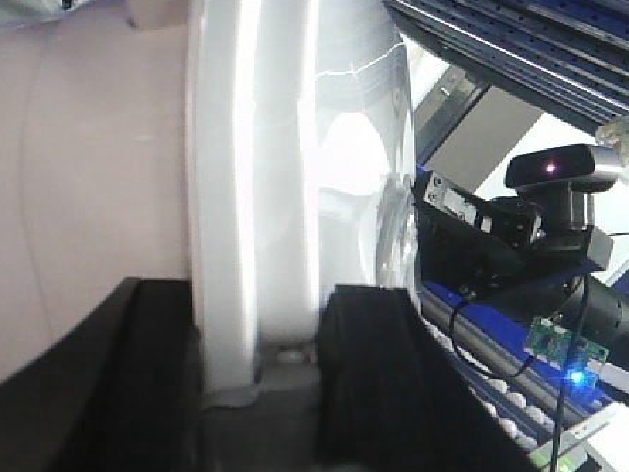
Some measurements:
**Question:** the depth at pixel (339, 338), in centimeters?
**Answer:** 9.8

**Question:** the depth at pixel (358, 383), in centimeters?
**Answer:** 8.9

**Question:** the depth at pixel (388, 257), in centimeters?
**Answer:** 15.3

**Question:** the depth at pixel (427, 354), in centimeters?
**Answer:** 9.8

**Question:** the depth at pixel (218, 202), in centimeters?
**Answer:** 10.0

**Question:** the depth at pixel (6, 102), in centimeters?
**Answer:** 12.6

